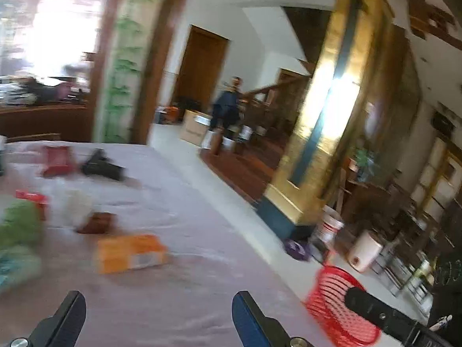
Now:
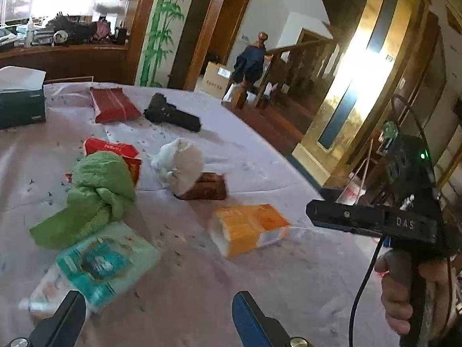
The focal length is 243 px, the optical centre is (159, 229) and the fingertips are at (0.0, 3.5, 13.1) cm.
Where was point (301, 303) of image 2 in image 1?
[165, 315]
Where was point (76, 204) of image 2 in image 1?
out of view
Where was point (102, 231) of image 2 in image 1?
[9, 249]
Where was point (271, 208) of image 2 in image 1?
[153, 237]
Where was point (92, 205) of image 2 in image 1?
[6, 232]
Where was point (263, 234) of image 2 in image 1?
[134, 256]
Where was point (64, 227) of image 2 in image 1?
out of view
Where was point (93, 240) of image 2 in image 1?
[3, 254]
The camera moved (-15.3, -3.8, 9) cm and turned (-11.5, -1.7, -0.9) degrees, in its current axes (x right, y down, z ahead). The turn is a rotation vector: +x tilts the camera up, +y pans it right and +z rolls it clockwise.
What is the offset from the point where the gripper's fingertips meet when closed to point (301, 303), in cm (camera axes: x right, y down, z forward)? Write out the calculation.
Same point in image 1: (165, 315)
Lens distortion: too large to triangulate
Depth by eye ≈ 24.7 cm
Right of the camera ≈ 17.1 cm
Down from the camera ≈ 8.9 cm
From the fingertips = (right, down, depth) - fingertips = (17.1, 8.9, 24.7) - (0.0, 3.5, 13.1) = (17.1, 5.4, 11.6) cm
Between the fingers? no
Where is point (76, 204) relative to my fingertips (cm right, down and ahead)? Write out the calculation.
Same point in image 1: out of view, so can't triangulate
Depth by eye ≈ 20.7 cm
Right of the camera ≈ -7.4 cm
Down from the camera ≈ -2.3 cm
From the fingertips = (right, down, depth) - fingertips = (-7.4, -2.3, 20.7) - (0.0, 3.5, 13.1) = (-7.4, -5.8, 7.6) cm
Between the fingers? no
